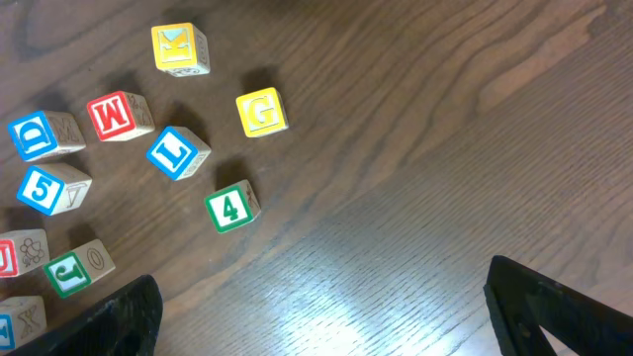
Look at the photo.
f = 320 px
Query: Test item: indicate whether the light-wood cube located at 25,255 is located left or right of the gripper.
Result: Left
Query: For the next grasp on the yellow cube located at 260,107, shift left or shift right?
Result: Left
Query: In the camera on the hand, the yellow cube located at 260,107 is how much up or down from the gripper center line?
Result: 0.020 meters up
Query: Along the line the hand is pointing, how far ahead of the fingertips does the light-wood cube located at 25,255 lie?
Result: 0.134 meters
Query: How far in front of the end effector tip, along its axis, is the yellow cube located at 260,107?
Result: 0.162 meters
